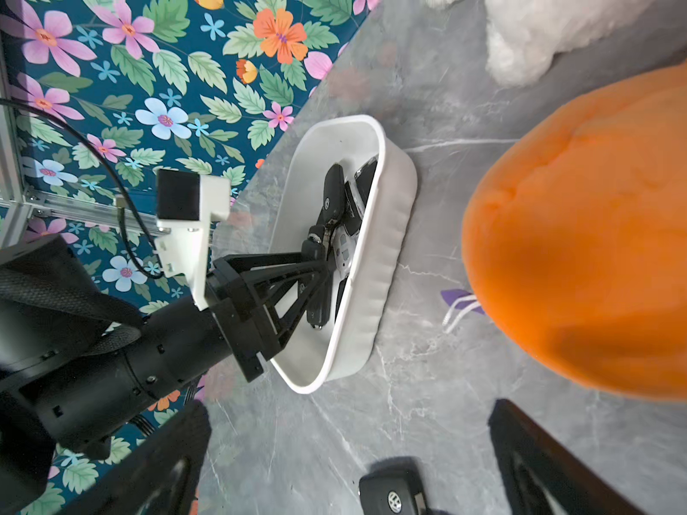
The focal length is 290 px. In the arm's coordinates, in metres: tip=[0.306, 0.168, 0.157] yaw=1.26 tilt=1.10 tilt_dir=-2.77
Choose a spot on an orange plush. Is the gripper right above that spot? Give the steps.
Orange plush: at (607, 231)
Going straight down, the gripper lands at: (522, 384)
Gap right in the picture ≈ 0.068 m
Gap up in the picture ≈ 0.054 m
Picture right, in the arm's axes = (cos(yaw), sin(yaw)) = (cos(1.26), sin(1.26)) = (0.306, 0.952)
Picture up, in the arm's axes = (-sin(yaw), cos(yaw)) = (-0.952, 0.306)
Move = gap right × picture right + gap up × picture up = 0.068 × (0.306, 0.952) + 0.054 × (-0.952, 0.306) = (-0.031, 0.081) m
New position = tip + move = (0.306, 0.168) + (-0.031, 0.081) = (0.275, 0.249) m
Distance to move = √((-0.031)² + 0.081²) = 0.087 m
Lined up (within 0.02 m)? 0.087 ≥ 0.02, so no
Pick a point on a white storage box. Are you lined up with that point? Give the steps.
White storage box: at (380, 267)
Going straight down, the gripper lands at: (522, 384)
Gap right in the picture ≈ -0.091 m
Gap up in the picture ≈ 0.083 m
Picture right, in the arm's axes = (cos(yaw), sin(yaw)) = (cos(1.26), sin(1.26)) = (0.306, 0.952)
Picture up, in the arm's axes = (-sin(yaw), cos(yaw)) = (-0.952, 0.306)
Move = gap right × picture right + gap up × picture up = -0.091 × (0.306, 0.952) + 0.083 × (-0.952, 0.306) = (-0.107, -0.061) m
New position = tip + move = (0.306, 0.168) + (-0.107, -0.061) = (0.199, 0.107) m
Distance to move = √((-0.107)² + (-0.061)²) = 0.123 m
Lined up (within 0.02 m)? 0.123 ≥ 0.02, so no
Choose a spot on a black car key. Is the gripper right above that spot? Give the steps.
Black car key: at (391, 498)
Going straight down, the gripper lands at: (522, 384)
Gap right in the picture ≈ -0.101 m
Gap up in the picture ≈ -0.085 m
Picture right, in the arm's axes = (cos(yaw), sin(yaw)) = (cos(1.26), sin(1.26)) = (0.306, 0.952)
Picture up, in the arm's axes = (-sin(yaw), cos(yaw)) = (-0.952, 0.306)
Move = gap right × picture right + gap up × picture up = -0.101 × (0.306, 0.952) + (-0.085) × (-0.952, 0.306) = (0.050, -0.122) m
New position = tip + move = (0.306, 0.168) + (0.050, -0.122) = (0.356, 0.046) m
Distance to move = √(0.050² + (-0.122)²) = 0.132 m
Lined up (within 0.02 m)? 0.132 ≥ 0.02, so no
